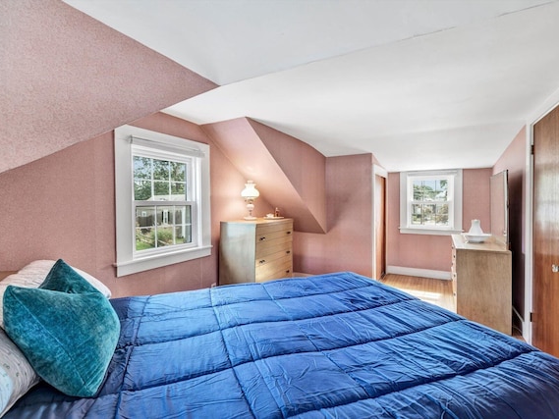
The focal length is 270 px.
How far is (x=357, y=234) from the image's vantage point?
4056mm

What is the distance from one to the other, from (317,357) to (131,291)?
6.61 ft

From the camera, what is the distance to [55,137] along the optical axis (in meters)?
1.34

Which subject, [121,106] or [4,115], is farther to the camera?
[121,106]

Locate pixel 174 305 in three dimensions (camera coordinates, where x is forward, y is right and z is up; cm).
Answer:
(159, -60, -56)

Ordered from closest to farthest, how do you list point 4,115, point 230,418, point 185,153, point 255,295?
point 230,418
point 4,115
point 255,295
point 185,153

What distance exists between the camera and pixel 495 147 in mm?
3191

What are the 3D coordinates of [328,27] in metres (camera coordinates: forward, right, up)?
(1.17, 0.22, 0.79)

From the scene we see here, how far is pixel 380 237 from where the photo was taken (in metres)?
4.55

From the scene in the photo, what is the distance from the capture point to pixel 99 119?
55.9 inches

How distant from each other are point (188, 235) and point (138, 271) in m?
0.71

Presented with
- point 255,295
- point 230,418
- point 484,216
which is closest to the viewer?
point 230,418

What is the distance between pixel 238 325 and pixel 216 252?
2082 mm

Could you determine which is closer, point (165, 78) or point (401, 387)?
point (401, 387)

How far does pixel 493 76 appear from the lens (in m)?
1.66

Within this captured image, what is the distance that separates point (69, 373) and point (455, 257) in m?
3.05

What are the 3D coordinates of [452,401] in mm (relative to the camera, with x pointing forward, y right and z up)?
(791, 526, -585)

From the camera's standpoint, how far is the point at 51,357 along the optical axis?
0.88 metres

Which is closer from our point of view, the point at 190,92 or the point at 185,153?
the point at 190,92

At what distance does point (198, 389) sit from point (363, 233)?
11.4ft

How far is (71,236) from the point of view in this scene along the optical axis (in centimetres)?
204

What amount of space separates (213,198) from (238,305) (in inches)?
75.7

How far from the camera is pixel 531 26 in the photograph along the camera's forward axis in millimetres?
1187
